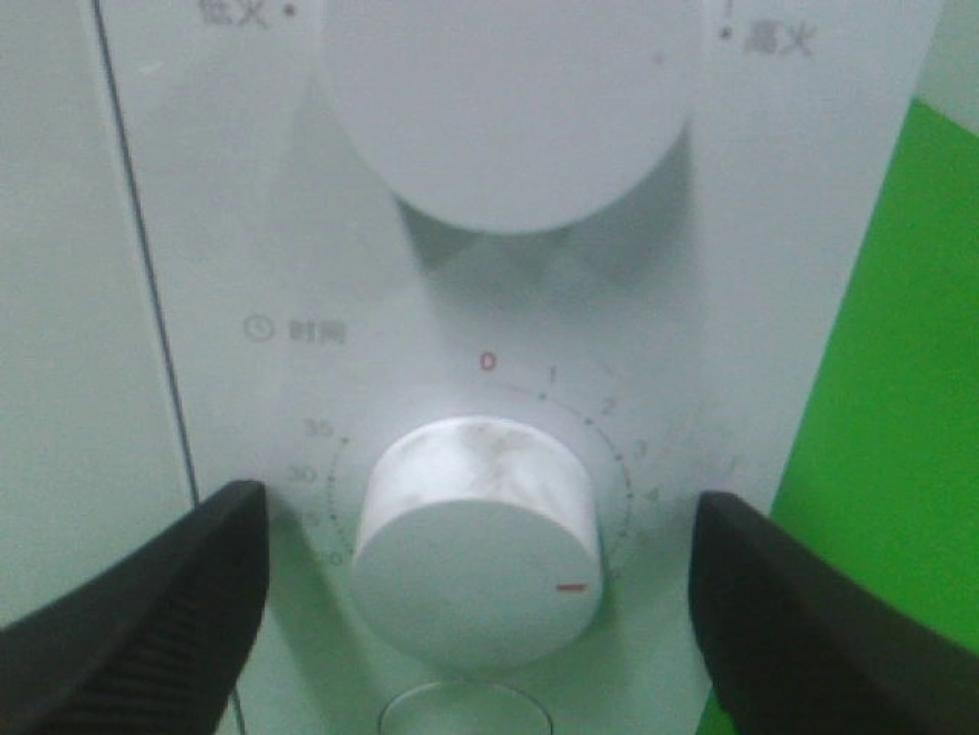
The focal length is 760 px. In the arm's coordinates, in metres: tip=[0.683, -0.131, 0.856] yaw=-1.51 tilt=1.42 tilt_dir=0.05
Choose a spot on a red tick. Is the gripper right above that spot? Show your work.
Red tick: pixel (574, 587)
Spot straight below the gripper: (491, 537)
Error right in the image ≈ 0.012 m
Error up in the image ≈ -0.011 m
Image right, in the arm's axes = (cos(yaw), sin(yaw)) = (cos(-1.51), sin(-1.51)) = (0.061, -0.998)
Image up, in the arm's axes = (-sin(yaw), cos(yaw)) = (0.998, 0.061)
Move = error right · image right + error up · image up = 0.012 · (0.061, -0.998) + (-0.011) · (0.998, 0.061) = (-0.010, -0.013) m
New position = tip + move = (0.683, -0.131) + (-0.010, -0.013) = (0.673, -0.144) m
Length of the move = √((-0.010)² + (-0.013)²) = 0.016 m
Lined up (within 0.02 m)? 0.016 < 0.02, so yes
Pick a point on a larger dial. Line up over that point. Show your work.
Larger dial: pixel (505, 107)
Spot straight below the gripper: (491, 537)
Error right in the image ≈ -0.004 m
Error up in the image ≈ -0.012 m, after correcting for the viewing angle (in raw pixels, the point is above the landing spot)
Image right, in the arm's axes = (cos(yaw), sin(yaw)) = (cos(-1.51), sin(-1.51)) = (0.061, -0.998)
Image up, in the arm's axes = (-sin(yaw), cos(yaw)) = (0.998, 0.061)
Move = error right · image right + error up · image up = -0.004 · (0.061, -0.998) + (-0.012) · (0.998, 0.061) = (-0.012, 0.003) m
New position = tip + move = (0.683, -0.131) + (-0.012, 0.003) = (0.671, -0.128) m
Length of the move = √((-0.012)² + 0.003²) = 0.012 m
Lined up to begin with (within 0.02 m)? 0.012 < 0.02, so yes
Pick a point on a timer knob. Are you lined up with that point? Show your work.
Timer knob: pixel (478, 536)
Spot straight below the gripper: (491, 537)
Error right in the image ≈ -0.003 m
Error up in the image ≈ -0.010 m
Image right, in the arm's axes = (cos(yaw), sin(yaw)) = (cos(-1.51), sin(-1.51)) = (0.061, -0.998)
Image up, in the arm's axes = (-sin(yaw), cos(yaw)) = (0.998, 0.061)
Move = error right · image right + error up · image up = -0.003 · (0.061, -0.998) + (-0.010) · (0.998, 0.061) = (-0.010, 0.002) m
New position = tip + move = (0.683, -0.131) + (-0.010, 0.002) = (0.673, -0.129) m
Length of the move = √((-0.010)² + 0.002²) = 0.010 m
Lined up (within 0.02 m)? 0.010 < 0.02, so yes
